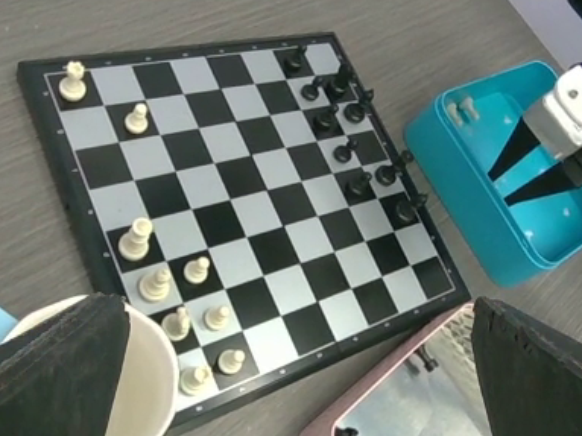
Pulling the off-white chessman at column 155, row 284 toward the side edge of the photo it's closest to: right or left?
Left
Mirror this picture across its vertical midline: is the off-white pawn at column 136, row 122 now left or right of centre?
Right
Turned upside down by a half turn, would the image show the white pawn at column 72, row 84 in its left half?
No
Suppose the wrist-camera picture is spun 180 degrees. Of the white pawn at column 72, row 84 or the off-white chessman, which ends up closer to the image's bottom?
The white pawn
